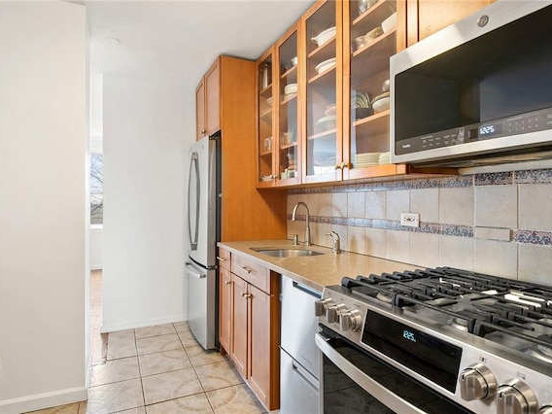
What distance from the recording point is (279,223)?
9.83 ft

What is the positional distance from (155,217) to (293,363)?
93.7 inches

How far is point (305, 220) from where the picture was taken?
2.74 metres

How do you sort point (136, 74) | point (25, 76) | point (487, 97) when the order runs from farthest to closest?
1. point (136, 74)
2. point (25, 76)
3. point (487, 97)

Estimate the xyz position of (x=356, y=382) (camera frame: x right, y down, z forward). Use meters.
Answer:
(0.25, 0.54, 1.06)

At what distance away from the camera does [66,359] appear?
6.88ft

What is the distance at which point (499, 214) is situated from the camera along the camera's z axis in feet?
4.49

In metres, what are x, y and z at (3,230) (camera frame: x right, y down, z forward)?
(-1.56, 0.14, 1.98)

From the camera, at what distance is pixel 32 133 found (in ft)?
6.66

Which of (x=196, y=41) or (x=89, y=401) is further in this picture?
(x=196, y=41)

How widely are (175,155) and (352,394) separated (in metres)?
3.01

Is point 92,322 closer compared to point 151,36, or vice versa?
point 151,36

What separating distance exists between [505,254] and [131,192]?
313 centimetres

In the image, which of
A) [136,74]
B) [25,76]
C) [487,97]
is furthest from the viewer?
[136,74]

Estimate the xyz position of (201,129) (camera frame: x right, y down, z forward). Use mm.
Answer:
(-711, -739, 3307)

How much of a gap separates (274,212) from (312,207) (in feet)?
1.48

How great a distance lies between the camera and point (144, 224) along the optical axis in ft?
11.4

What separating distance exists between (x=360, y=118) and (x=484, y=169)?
1.95 ft

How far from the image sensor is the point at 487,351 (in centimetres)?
71

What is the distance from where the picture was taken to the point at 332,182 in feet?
6.48

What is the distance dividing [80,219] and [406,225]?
191 cm

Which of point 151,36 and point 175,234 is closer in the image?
point 151,36

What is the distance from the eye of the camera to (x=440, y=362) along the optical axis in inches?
31.7
